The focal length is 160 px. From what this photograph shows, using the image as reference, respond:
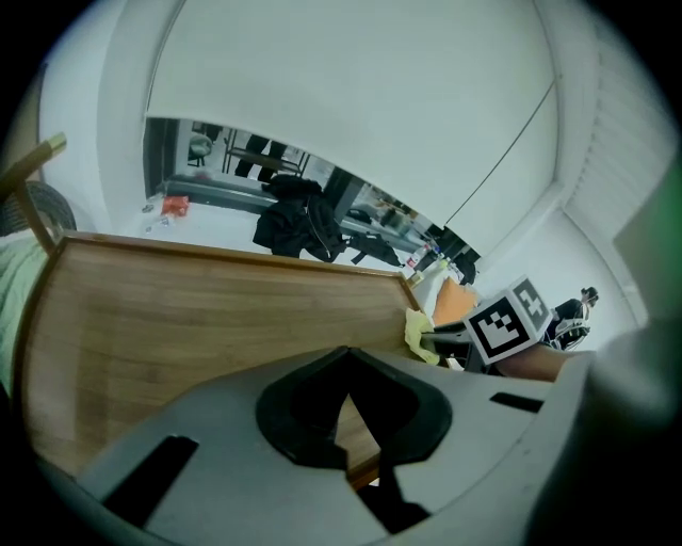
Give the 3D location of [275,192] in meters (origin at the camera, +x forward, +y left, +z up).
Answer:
(0.808, 0.388, 0.438)

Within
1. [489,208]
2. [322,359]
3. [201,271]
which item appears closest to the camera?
[322,359]

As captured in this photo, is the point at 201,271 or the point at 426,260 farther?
the point at 426,260

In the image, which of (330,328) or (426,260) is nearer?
(330,328)

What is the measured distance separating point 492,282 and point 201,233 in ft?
10.906

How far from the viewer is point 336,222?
823 millimetres

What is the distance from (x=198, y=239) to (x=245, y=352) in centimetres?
57.4

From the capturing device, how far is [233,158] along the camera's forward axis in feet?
3.386

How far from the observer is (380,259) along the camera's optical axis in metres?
1.009

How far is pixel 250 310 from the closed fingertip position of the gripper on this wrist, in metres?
0.133

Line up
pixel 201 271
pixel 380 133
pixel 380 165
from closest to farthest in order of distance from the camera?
pixel 201 271 → pixel 380 133 → pixel 380 165

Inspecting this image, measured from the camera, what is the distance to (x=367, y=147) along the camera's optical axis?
0.554m

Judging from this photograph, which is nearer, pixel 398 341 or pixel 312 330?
pixel 312 330

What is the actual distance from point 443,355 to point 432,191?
92.5 centimetres

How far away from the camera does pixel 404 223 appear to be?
61.29 inches

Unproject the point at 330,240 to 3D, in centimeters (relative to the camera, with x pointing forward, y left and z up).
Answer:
(78.2, 6.9, 14.9)

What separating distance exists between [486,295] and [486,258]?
2.110ft

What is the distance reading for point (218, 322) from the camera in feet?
0.470

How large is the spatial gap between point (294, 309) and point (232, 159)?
156.4cm

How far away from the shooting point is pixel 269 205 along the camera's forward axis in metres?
0.715

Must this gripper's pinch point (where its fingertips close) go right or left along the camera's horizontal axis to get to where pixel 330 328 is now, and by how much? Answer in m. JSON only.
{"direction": "left", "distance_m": 0.027}

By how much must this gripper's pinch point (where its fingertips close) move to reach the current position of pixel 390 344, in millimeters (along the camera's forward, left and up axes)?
(131, -66, -67)

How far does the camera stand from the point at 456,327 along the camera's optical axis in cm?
23.7

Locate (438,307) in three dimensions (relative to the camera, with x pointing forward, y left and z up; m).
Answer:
(1.028, -0.660, -0.262)

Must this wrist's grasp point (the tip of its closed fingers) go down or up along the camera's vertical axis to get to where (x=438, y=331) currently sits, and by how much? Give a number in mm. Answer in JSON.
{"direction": "down", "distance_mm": 55}

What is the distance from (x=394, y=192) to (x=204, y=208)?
0.911 meters

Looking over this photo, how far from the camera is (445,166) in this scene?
708mm
